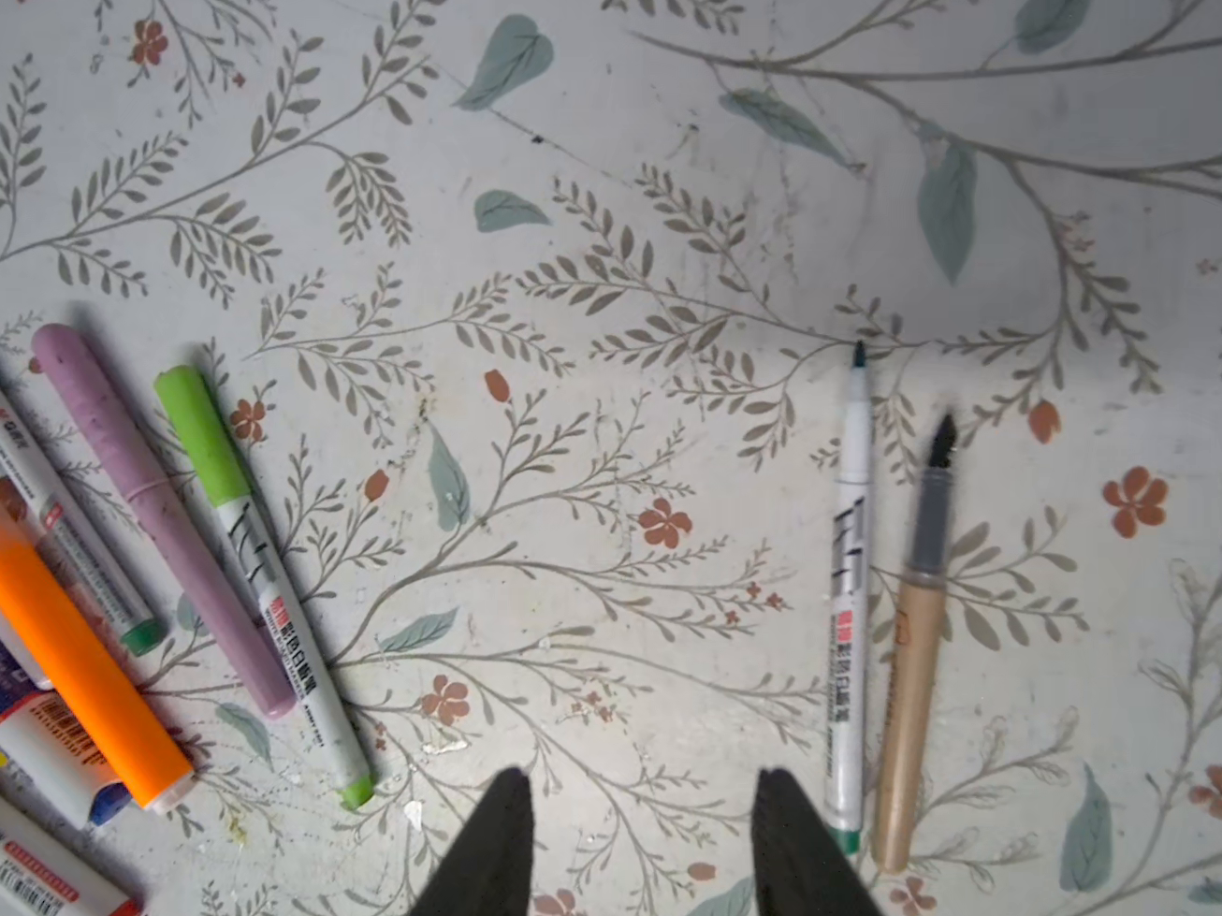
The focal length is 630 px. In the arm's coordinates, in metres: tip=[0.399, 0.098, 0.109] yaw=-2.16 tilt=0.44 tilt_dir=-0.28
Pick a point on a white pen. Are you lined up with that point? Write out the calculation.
White pen: pixel (849, 580)
Spot straight below the gripper: (685, 608)
Gap right in the image ≈ 0.046 m
Gap up in the image ≈ 0.013 m
Image right, in the arm's axes = (cos(yaw), sin(yaw)) = (cos(-2.16), sin(-2.16)) = (-0.556, -0.831)
Image up, in the arm's axes = (-sin(yaw), cos(yaw)) = (0.831, -0.556)
Move = gap right × image right + gap up × image up = 0.046 × (-0.556, -0.831) + 0.013 × (0.831, -0.556) = (-0.015, -0.045) m
Goal = tip + move = (0.399, 0.098) + (-0.015, -0.045) = (0.384, 0.053) m
Length of the move = √((-0.015)² + (-0.045)²) = 0.047 m
Lined up (within 0.02 m)? 0.047 ≥ 0.02, so no
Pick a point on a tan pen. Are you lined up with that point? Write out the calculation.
Tan pen: pixel (914, 676)
Spot straight below the gripper: (685, 608)
Gap right in the image ≈ 0.063 m
Gap up in the image ≈ -0.012 m
Image right, in the arm's axes = (cos(yaw), sin(yaw)) = (cos(-2.16), sin(-2.16)) = (-0.556, -0.831)
Image up, in the arm's axes = (-sin(yaw), cos(yaw)) = (0.831, -0.556)
Move = gap right × image right + gap up × image up = 0.063 × (-0.556, -0.831) + (-0.012) × (0.831, -0.556) = (-0.045, -0.046) m
Goal = tip + move = (0.399, 0.098) + (-0.045, -0.046) = (0.354, 0.052) m
Length of the move = √((-0.045)² + (-0.046)²) = 0.064 m
Lined up (within 0.02 m)? 0.064 ≥ 0.02, so no
